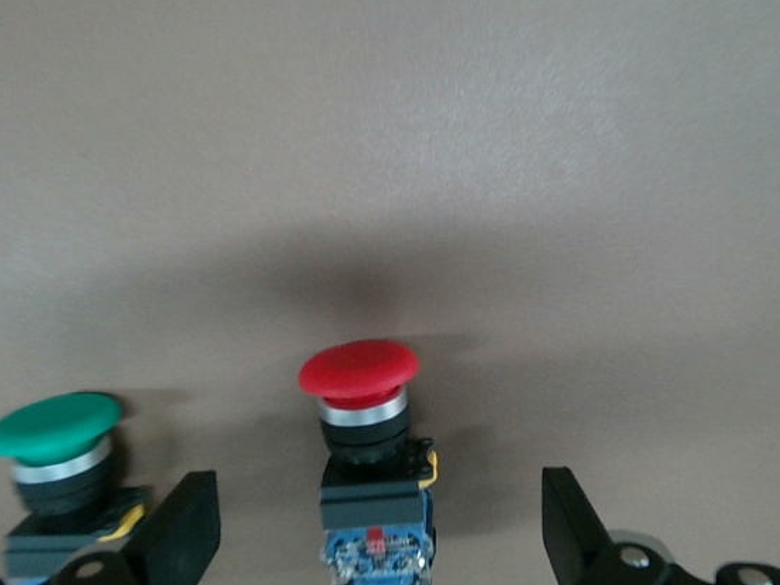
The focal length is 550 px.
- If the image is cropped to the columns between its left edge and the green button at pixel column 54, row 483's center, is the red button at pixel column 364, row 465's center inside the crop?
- no
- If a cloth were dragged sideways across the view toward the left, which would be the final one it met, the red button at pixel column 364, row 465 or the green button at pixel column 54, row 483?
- the green button
